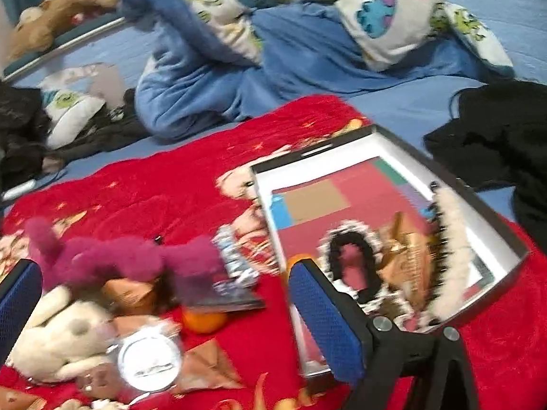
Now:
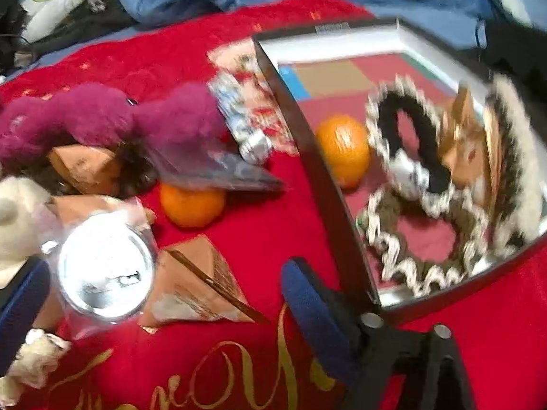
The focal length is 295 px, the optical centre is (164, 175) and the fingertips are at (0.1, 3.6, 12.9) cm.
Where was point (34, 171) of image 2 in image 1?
[89, 292]
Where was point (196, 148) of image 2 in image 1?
[206, 281]
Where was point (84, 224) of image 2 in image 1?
[135, 334]
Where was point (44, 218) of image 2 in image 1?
[107, 331]
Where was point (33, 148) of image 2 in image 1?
[90, 279]
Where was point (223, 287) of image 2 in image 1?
[222, 369]
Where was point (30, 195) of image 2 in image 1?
[95, 315]
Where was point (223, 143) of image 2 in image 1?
[224, 277]
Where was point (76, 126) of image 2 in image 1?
[123, 268]
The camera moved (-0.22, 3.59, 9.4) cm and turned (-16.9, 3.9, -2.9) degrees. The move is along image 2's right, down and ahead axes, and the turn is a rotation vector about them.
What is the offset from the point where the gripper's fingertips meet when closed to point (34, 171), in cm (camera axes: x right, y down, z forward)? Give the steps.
Same point in image 1: (89, 292)
Lens distortion: too large to triangulate
Depth by eye ≈ 20.7 cm
Right of the camera ≈ -9.9 cm
Down from the camera ≈ -0.4 cm
From the fingertips = (right, down, depth) − fingertips = (-9.9, -0.4, 20.7) − (0.1, 3.6, 12.9) = (-10.0, -4.0, 7.8) cm
Between the fingers? no
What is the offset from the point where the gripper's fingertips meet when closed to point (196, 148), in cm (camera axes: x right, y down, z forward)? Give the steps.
Same point in image 1: (206, 281)
Lens distortion: too large to triangulate
Depth by eye ≈ 17.8 cm
Right of the camera = (x − centre x) × depth / focal length = (196 − 164) × 17.8 / 295 = 1.9 cm
Down from the camera = (y − centre y) × depth / focal length = (148 − 175) × 17.8 / 295 = -1.6 cm
From the fingertips = (right, down, depth) − fingertips = (1.9, -1.6, 17.8) − (0.1, 3.6, 12.9) = (1.8, -5.2, 4.9) cm
Between the fingers? no
